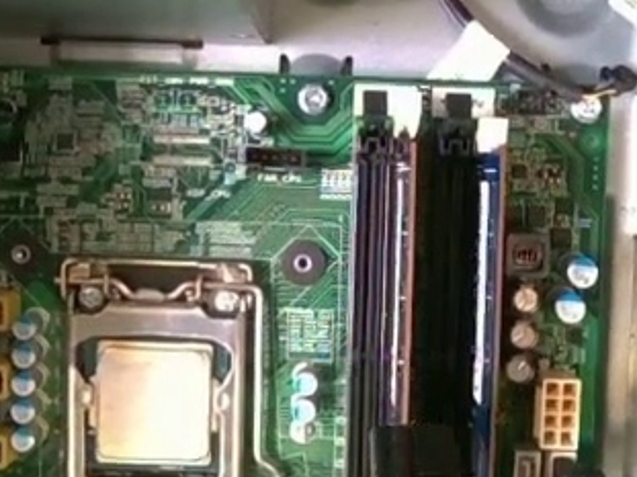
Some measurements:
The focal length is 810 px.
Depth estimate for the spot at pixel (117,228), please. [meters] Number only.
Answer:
0.216
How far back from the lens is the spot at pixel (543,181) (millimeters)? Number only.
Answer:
213
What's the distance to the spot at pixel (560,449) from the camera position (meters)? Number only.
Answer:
0.207
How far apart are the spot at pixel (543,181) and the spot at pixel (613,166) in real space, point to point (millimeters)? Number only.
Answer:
23
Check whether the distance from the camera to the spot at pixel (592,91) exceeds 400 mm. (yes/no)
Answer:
no
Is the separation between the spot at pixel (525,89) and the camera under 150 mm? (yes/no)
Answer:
no
